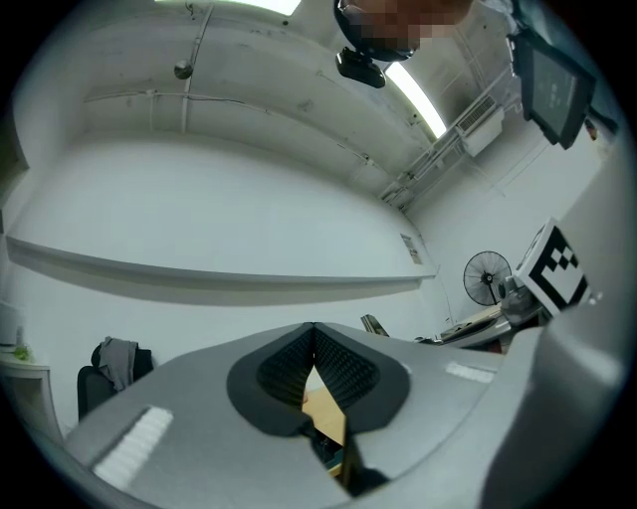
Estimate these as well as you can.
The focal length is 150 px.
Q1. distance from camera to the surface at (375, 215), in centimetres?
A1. Approximately 214.4 cm.

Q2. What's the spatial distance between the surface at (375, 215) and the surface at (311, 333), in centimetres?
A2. Approximately 231.5 cm.

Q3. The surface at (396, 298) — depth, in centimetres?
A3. Approximately 166.6 cm.

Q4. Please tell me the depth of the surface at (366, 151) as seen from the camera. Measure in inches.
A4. Approximately 80.5 in.

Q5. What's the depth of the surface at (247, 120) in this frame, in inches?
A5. Approximately 50.0 in.

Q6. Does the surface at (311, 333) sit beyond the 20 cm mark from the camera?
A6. No.

